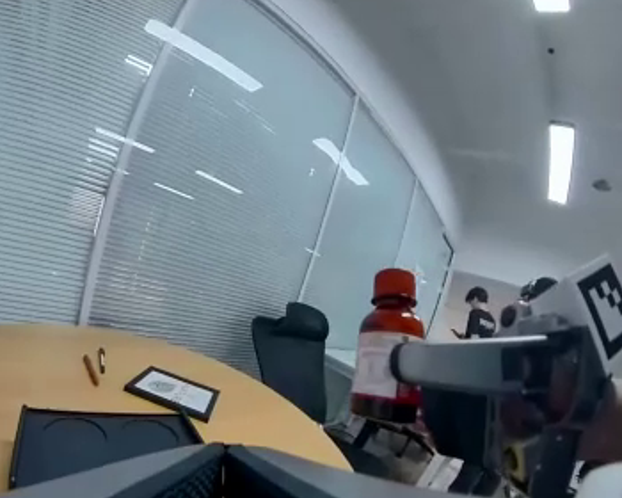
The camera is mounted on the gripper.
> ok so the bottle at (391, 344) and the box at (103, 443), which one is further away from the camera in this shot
the box
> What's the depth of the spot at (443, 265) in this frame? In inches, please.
approx. 155.7 in
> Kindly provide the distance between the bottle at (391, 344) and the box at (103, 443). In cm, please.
approx. 33.4 cm
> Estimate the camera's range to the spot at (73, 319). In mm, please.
approx. 667 mm
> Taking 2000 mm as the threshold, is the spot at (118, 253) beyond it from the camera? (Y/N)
N
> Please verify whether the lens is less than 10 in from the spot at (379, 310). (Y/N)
Y
